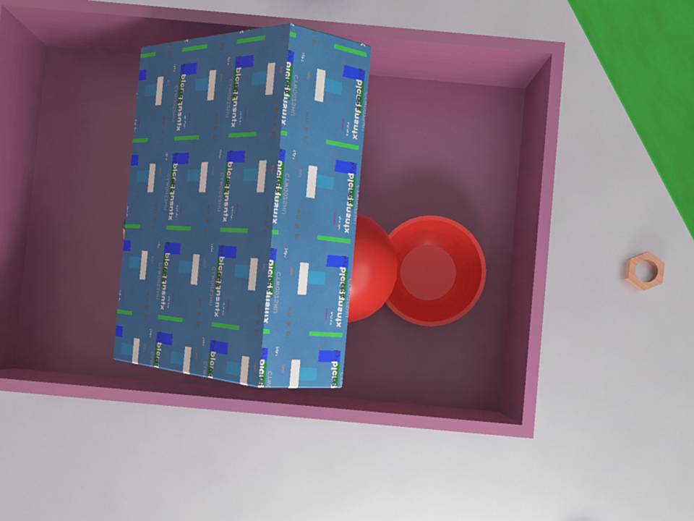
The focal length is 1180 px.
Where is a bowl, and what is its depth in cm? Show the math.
Pixel: (435, 270)
Opposite edges: (433, 326), (438, 216)
Apparent span = √((438 - 433)² + (326 - 216)²) = 110 px
Real span ≈ 8.0 cm
Distance = focal length · real span / apparent span = 1180 · 8.0 / 110 = 85.8 cm
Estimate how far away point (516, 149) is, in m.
0.892
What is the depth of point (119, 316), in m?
0.770
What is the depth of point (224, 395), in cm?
79.4
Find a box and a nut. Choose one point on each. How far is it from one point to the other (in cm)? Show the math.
Box: pixel (244, 206), depth ≈ 68.3 cm
Nut: pixel (656, 269), depth ≈ 88.0 cm
Offset across the image ≈ 29.2 cm
Depth offset = 88.0 - 68.3 = 19.7 cm
Distance = √(offset across the image² + depth offset²) = √(29.2² + 19.7²) = 35.2 cm
